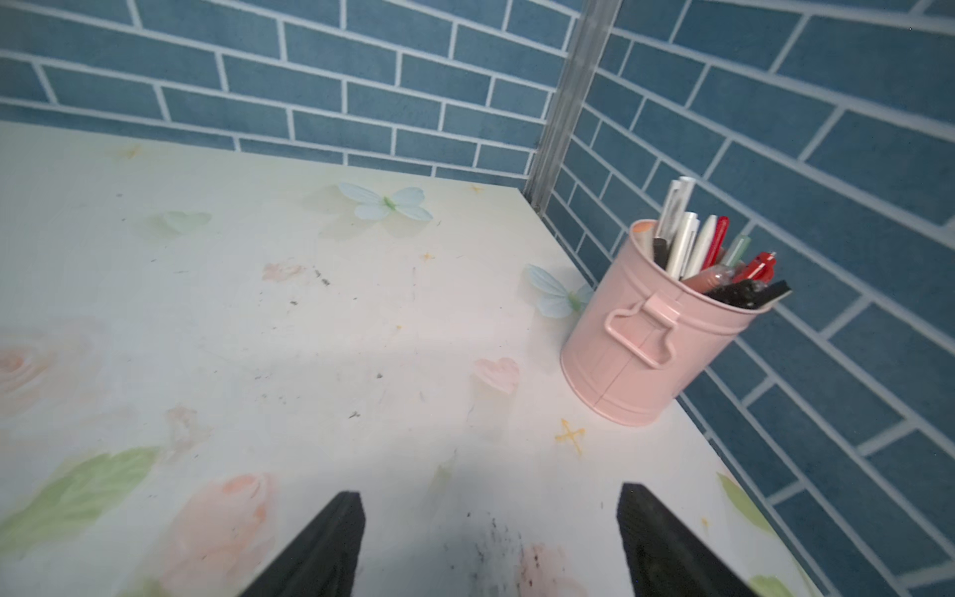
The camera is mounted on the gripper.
| the pink pen cup located at (651, 332) sideways distance from gripper | right: 4.2 inches |
| forward gap from the gripper tips along the gripper's pointing direction to the pink pen cup located at (651, 332) | 4.7 inches |
